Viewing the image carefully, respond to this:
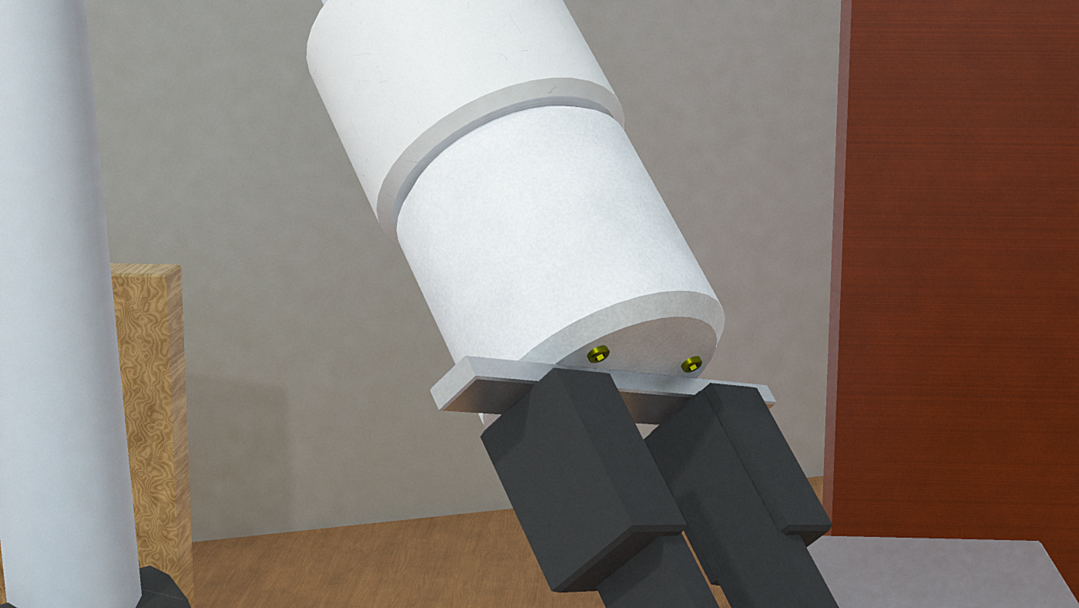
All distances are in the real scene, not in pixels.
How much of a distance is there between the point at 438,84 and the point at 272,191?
274.8 centimetres

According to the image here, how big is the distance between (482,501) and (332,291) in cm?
50.1

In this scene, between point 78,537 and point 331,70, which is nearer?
point 331,70

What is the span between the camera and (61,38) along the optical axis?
578 millimetres

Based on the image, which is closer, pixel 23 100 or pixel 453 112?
pixel 453 112

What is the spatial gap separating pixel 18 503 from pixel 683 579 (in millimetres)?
303

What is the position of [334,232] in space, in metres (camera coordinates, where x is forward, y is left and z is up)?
(3.176, 0.361, 0.126)

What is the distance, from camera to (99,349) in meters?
0.59

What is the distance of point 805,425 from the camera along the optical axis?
3.56 metres

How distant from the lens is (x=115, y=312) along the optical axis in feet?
8.35

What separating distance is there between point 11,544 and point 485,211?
27.0 cm

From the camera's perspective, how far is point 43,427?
0.59 m

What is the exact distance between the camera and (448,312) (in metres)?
0.41

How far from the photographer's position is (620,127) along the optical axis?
1.417ft

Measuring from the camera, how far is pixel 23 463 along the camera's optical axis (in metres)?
0.59

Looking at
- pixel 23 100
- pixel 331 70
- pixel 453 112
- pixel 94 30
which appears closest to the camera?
pixel 453 112

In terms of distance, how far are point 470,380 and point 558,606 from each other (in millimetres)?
2581

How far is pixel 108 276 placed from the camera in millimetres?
600

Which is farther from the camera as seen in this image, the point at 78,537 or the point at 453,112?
the point at 78,537

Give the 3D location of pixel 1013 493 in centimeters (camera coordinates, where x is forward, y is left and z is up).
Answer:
(259.2, -68.3, -27.2)

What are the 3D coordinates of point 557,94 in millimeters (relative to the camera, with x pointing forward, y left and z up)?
(421, -4, 49)

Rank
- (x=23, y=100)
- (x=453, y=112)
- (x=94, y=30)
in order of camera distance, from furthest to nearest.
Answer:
(x=94, y=30) > (x=23, y=100) > (x=453, y=112)

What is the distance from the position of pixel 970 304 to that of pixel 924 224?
5.21 inches
